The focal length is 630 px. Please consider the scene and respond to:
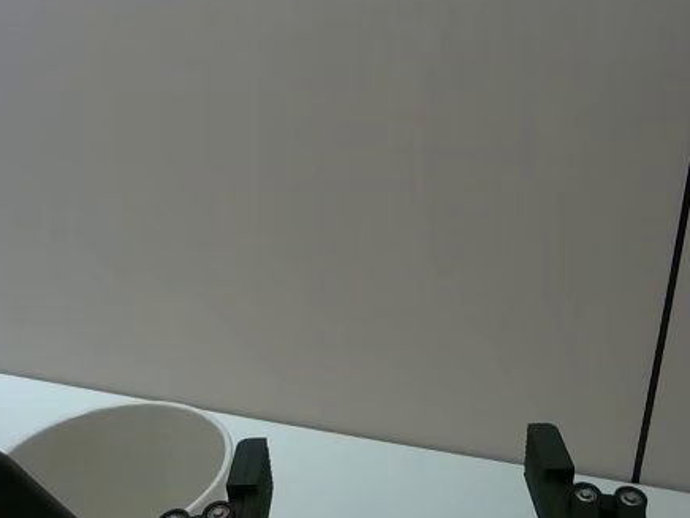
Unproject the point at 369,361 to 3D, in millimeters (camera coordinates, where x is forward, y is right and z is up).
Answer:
(416, 17, -69)

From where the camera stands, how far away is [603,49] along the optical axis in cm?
30.6

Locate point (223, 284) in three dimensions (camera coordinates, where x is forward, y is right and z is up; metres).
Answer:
(0.432, -0.082, -0.017)

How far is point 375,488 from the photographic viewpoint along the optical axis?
39.1 centimetres

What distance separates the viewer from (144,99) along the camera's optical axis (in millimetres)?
401

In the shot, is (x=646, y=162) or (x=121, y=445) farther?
(x=646, y=162)

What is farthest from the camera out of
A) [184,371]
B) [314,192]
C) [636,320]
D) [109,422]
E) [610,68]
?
[184,371]

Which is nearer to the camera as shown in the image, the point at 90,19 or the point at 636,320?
the point at 636,320

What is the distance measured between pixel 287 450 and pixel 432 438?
100 millimetres

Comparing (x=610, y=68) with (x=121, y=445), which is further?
(x=610, y=68)

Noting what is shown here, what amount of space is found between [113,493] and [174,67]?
0.807 feet

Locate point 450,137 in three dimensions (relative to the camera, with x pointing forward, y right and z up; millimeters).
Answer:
(347, 59, 68)

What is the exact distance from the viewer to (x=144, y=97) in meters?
0.400

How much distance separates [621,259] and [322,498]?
0.752ft

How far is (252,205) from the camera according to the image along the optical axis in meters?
0.403

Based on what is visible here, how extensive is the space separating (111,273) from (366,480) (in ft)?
0.763

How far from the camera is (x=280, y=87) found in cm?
36.9

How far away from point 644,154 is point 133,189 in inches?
12.52

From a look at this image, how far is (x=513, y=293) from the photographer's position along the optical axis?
0.367 m

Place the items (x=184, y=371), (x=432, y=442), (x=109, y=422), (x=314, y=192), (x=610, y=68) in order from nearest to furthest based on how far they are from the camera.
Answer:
(x=109, y=422), (x=610, y=68), (x=314, y=192), (x=432, y=442), (x=184, y=371)

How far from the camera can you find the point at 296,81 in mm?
365

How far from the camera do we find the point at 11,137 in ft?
1.453

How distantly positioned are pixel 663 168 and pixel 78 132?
362mm
